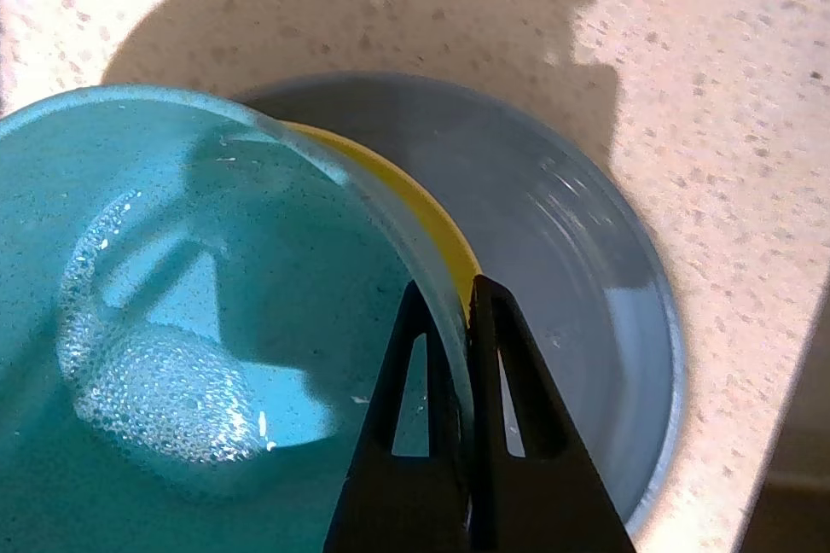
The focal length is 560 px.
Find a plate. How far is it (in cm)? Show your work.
Pixel: (542, 214)
Edge pixels: (364, 73), (680, 424)
Span in pixels = sqrt((680 - 364)**2 + (424 - 73)**2) = 472 px
Physical span ~ 15.9 cm
Distance = focal length * physical span / span in pixels = 560 * 15.9 / 472 = 18.9 cm
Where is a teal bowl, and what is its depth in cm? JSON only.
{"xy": [159, 259], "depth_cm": 16.6}
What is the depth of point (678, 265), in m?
0.20
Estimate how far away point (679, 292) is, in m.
0.20
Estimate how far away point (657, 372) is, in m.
0.19
